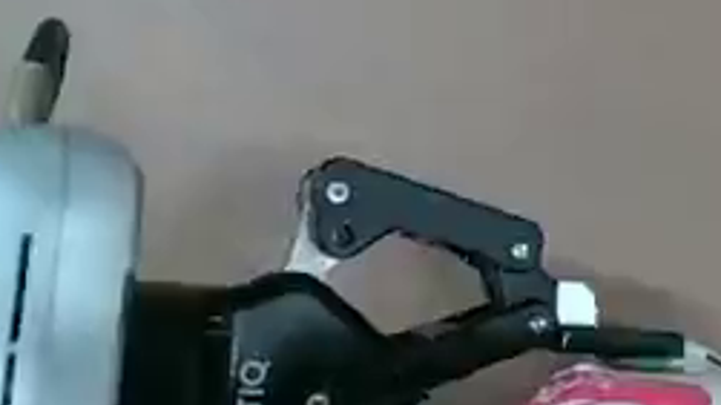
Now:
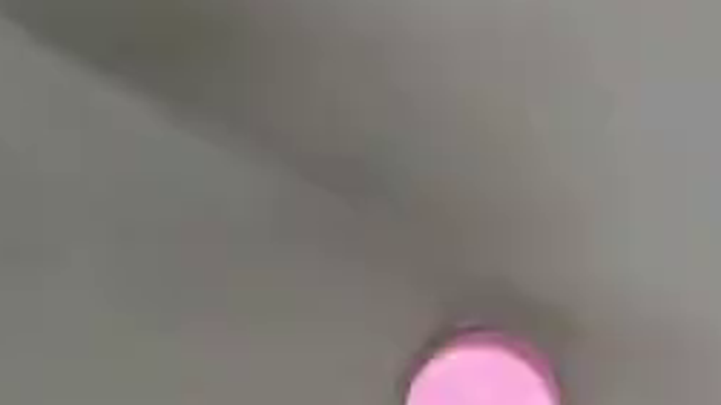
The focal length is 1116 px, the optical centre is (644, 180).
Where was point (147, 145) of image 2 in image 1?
out of view
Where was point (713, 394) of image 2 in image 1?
out of view
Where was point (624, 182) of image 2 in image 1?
out of view
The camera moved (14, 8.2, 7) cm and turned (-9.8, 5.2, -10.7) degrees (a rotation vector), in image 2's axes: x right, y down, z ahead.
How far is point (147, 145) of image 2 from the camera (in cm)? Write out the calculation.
In image 1: out of view, so can't triangulate
Depth ~ 29.1 cm
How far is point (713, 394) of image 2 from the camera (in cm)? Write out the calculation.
In image 1: out of view, so can't triangulate
Depth ~ 29.8 cm
